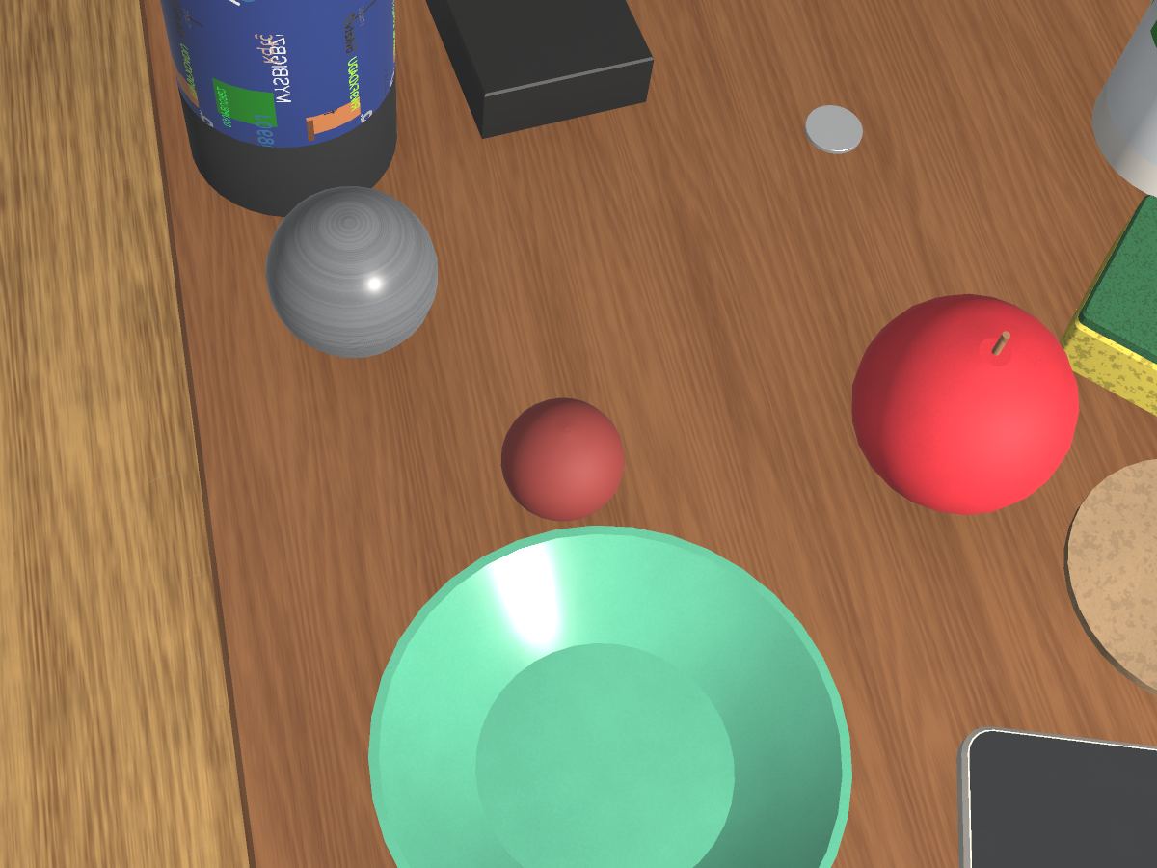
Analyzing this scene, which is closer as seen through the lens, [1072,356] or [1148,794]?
[1148,794]

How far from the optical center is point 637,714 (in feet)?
1.60

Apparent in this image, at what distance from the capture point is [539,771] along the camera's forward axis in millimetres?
476

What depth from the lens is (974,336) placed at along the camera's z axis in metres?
0.49

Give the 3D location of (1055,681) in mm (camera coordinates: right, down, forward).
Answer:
(154, 80, 509)

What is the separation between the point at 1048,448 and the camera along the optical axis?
0.49m

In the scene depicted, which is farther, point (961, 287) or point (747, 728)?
point (961, 287)

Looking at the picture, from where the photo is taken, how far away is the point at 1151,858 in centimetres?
47.5

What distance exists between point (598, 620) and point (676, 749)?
47 millimetres

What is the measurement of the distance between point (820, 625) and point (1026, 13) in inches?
11.44

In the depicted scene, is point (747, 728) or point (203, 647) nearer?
point (747, 728)

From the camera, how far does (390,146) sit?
57.6 cm

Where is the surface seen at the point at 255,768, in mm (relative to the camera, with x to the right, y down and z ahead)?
(-97, 100, 473)

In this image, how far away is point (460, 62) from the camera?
23.28 inches

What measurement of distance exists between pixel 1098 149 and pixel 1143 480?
0.15 metres

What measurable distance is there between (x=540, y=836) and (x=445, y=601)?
0.246 ft

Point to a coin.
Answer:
(833, 129)

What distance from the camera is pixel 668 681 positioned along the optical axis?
49.3 cm
